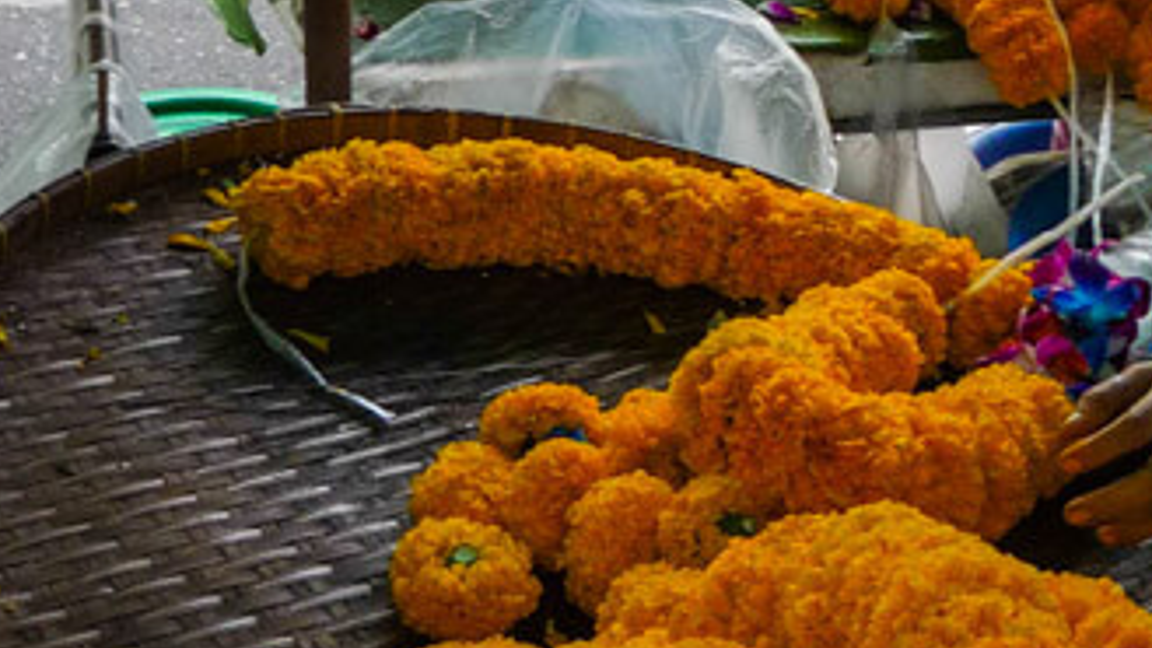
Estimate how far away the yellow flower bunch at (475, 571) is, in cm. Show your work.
Edges: (389, 581), (541, 581)
Actual size: about 10.0 cm
Apparent size = 541 - 389 = 152 px
Focal length: about 2130 px
Distance = focal length * actual size / apparent size = 2130 * 10.0 / 152 = 140.1 cm
